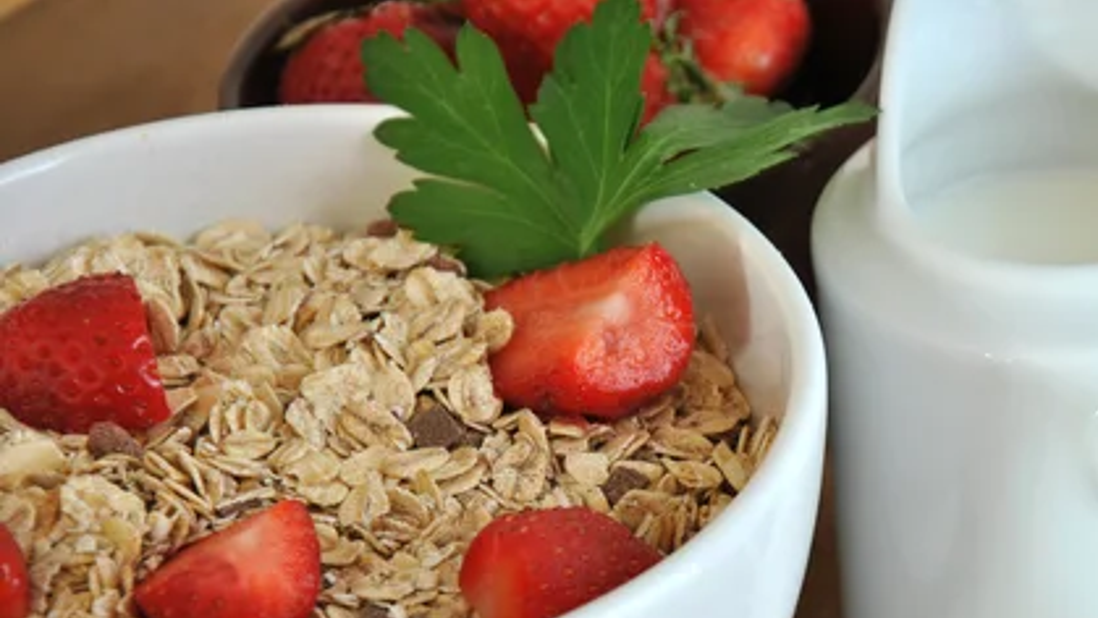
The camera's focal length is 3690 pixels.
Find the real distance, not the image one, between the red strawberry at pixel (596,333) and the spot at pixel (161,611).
The red strawberry at pixel (596,333) and the spot at pixel (161,611) sit about 3.1 inches from each other.
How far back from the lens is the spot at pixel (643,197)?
The spot at pixel (643,197) appears at a camera distance of 21.7 inches.
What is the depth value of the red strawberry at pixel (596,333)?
In this image, the depth of the red strawberry at pixel (596,333) is roughly 21.1 inches.
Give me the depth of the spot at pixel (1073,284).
The z-distance from the camera to the spot at pixel (1073,284) is 20.9 inches.
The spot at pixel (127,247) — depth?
The range from the camera to the spot at pixel (127,247) is 22.1 inches.
